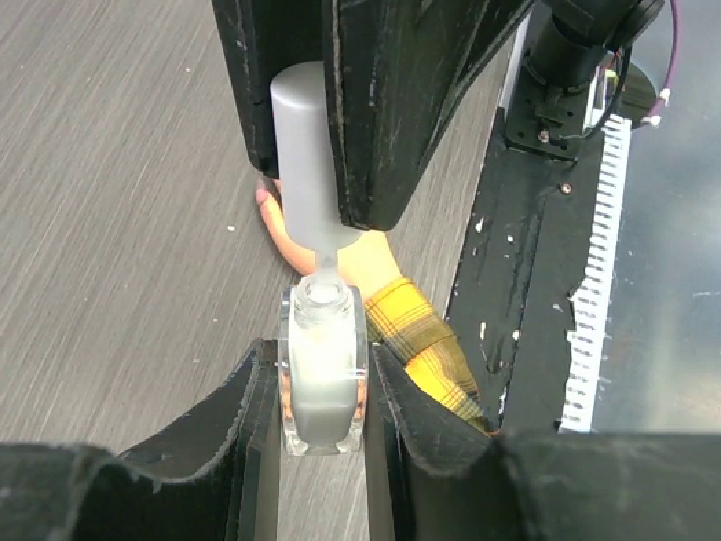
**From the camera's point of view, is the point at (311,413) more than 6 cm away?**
yes

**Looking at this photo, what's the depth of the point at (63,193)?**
44.2 cm

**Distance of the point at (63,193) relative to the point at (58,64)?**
14.0 cm

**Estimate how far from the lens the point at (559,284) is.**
45.7 cm

